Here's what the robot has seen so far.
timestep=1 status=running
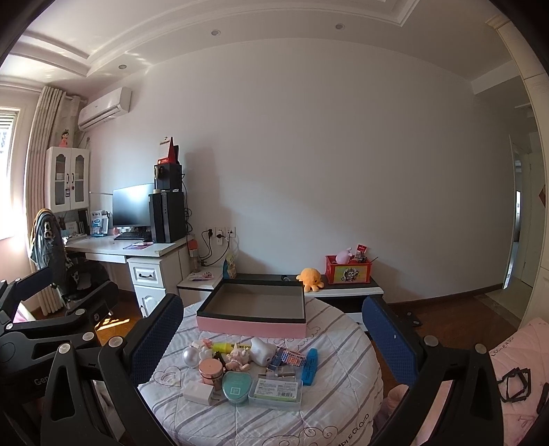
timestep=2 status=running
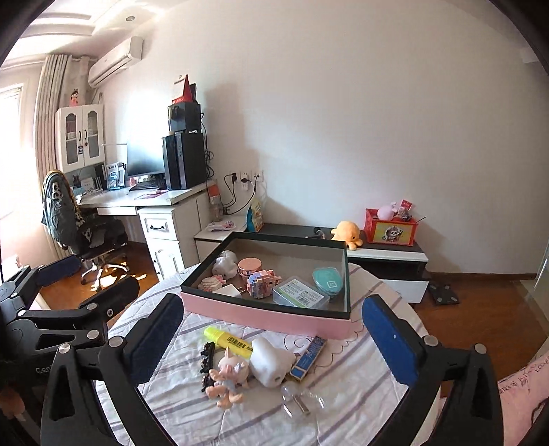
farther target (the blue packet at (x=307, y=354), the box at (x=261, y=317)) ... box
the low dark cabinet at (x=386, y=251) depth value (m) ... 1.2
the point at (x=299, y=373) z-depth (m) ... 0.2
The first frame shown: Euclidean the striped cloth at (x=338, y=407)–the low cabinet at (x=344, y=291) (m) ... 1.2
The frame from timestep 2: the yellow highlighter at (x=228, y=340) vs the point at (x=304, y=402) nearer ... point at (x=304, y=402)
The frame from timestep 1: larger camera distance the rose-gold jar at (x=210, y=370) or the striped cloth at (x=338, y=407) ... rose-gold jar
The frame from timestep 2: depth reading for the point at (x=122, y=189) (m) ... 1.6
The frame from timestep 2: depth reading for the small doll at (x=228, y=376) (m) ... 0.2
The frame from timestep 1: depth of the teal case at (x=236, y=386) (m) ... 0.3
